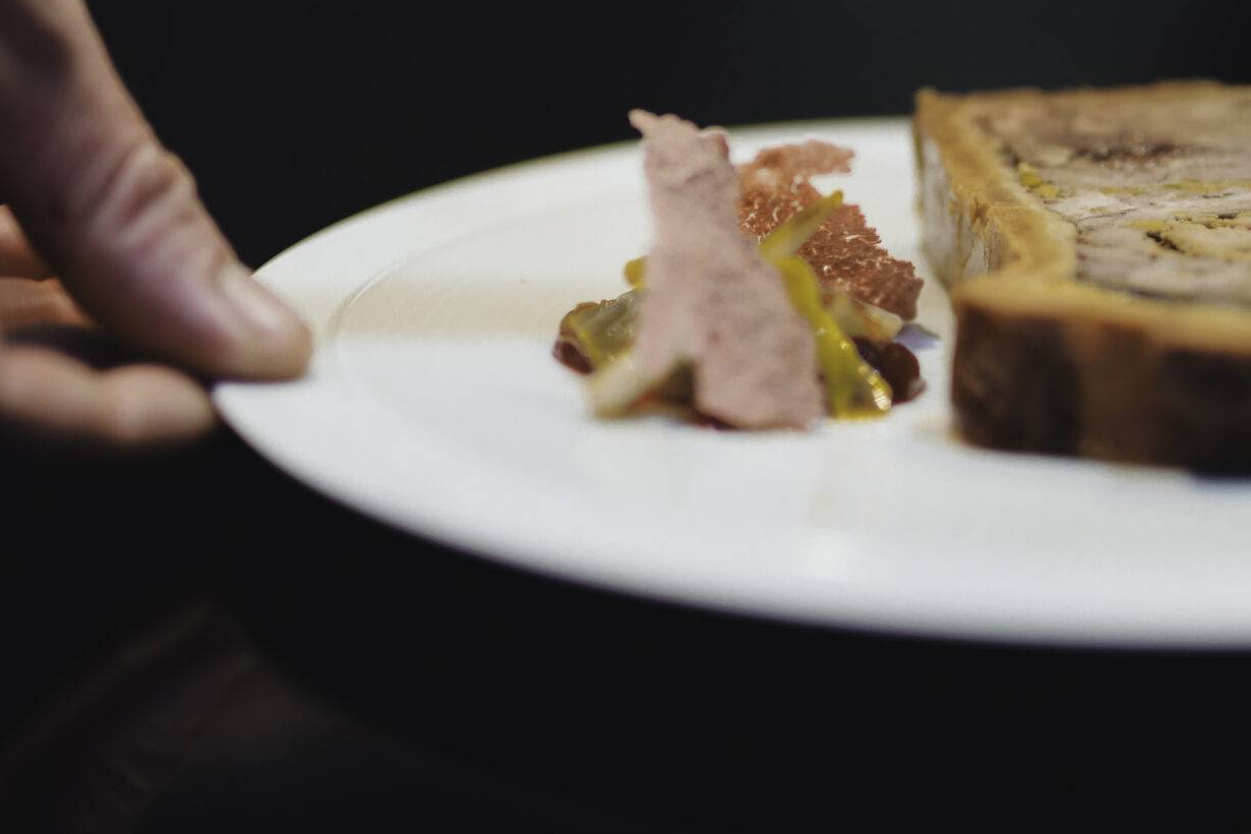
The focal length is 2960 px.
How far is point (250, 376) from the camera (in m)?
0.417
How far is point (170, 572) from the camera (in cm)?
39.7
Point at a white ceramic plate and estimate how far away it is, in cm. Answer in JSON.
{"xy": [1076, 538], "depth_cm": 37.7}
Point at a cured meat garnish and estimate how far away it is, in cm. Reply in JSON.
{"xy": [717, 288], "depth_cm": 42.8}
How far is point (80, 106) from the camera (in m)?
0.412
